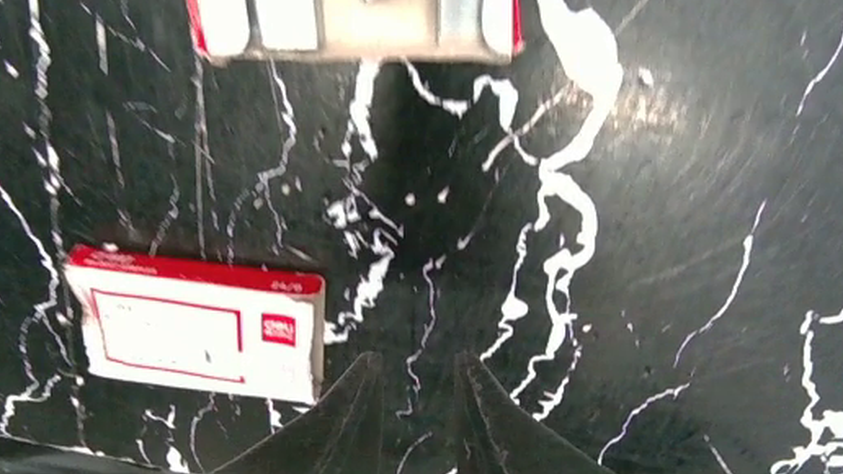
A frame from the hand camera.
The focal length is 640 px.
[request] How long is it, the small red-and-white box at pixel x=170, y=322 (cm)? Format: JSON
[reply] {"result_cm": 6.6}
[request] What's the range from the camera to the small red-and-white box at pixel x=170, y=322 (cm)? Format: JSON
[reply] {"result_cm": 17.6}
